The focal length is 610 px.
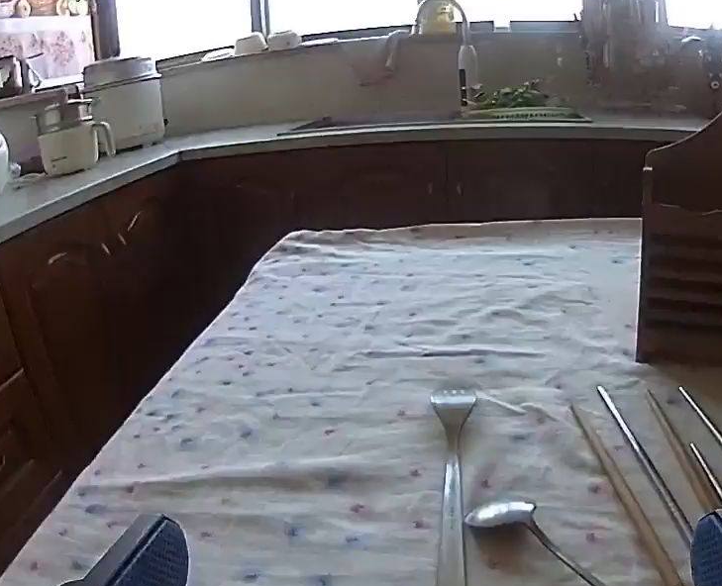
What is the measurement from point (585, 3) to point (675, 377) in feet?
5.327

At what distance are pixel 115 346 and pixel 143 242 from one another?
10.85 inches

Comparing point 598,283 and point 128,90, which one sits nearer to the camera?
point 598,283

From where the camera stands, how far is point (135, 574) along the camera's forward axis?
0.087 meters

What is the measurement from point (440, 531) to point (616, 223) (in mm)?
519

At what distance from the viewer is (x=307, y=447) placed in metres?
0.355

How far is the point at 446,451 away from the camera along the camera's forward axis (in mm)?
337

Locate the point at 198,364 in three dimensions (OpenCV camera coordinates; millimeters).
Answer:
(-130, 55, 474)

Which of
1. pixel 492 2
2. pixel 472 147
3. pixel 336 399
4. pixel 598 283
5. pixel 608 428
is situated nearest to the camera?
pixel 608 428

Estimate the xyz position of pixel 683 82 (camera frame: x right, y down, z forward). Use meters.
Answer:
(0.941, -0.651, 1.570)

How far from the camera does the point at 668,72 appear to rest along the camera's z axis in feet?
5.135

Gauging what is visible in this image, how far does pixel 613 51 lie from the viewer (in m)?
1.578

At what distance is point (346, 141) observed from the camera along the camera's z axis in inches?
57.85

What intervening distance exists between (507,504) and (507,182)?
1.241m

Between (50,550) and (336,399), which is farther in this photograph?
(336,399)

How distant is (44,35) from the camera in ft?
6.174

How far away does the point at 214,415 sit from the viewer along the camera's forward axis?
0.401m

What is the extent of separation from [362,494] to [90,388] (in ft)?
3.616

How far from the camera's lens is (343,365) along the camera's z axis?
0.447m

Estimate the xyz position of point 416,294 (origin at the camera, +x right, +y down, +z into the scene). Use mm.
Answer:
(51, 1, 567)

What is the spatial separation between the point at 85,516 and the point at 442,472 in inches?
8.11

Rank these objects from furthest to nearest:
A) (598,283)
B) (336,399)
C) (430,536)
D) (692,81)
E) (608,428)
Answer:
(692,81) > (598,283) > (336,399) > (608,428) > (430,536)
